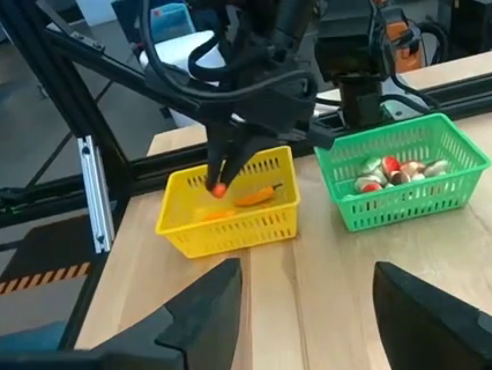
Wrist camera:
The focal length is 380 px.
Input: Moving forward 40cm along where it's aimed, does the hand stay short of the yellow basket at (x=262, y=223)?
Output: no
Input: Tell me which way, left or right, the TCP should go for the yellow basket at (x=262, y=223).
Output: From what I can see, left.
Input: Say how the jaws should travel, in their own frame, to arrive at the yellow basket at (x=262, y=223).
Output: The gripper should go 2.5cm left, 9.2cm down and 25.9cm forward.
